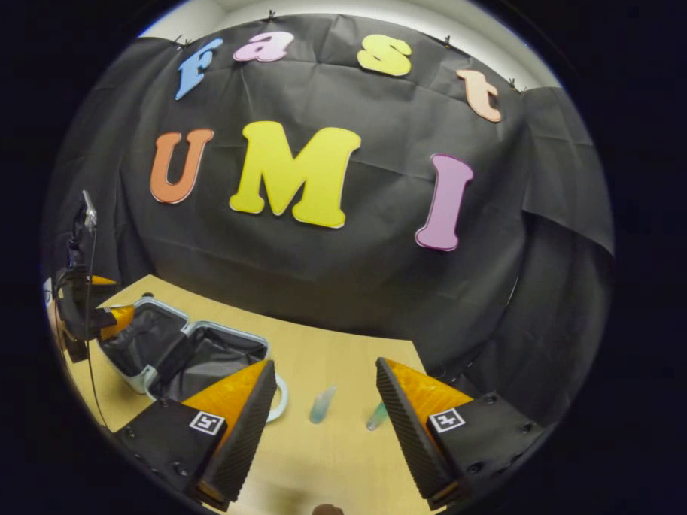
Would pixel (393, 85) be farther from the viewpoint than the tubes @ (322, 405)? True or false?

true

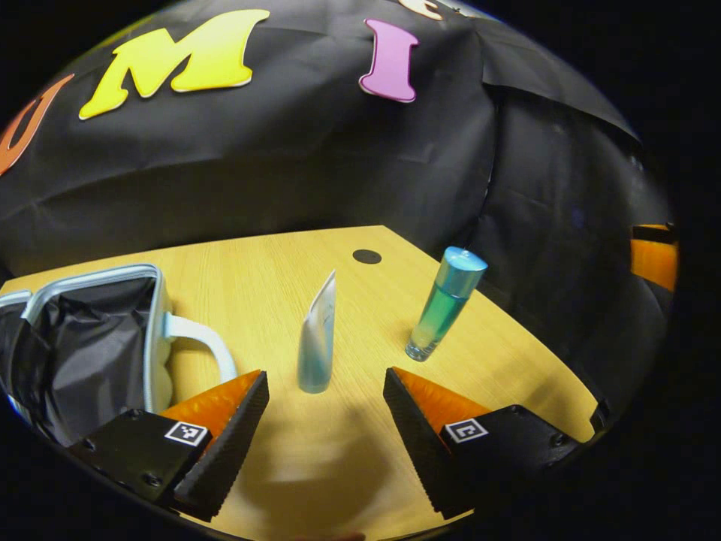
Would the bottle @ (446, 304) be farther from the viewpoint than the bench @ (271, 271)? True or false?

false

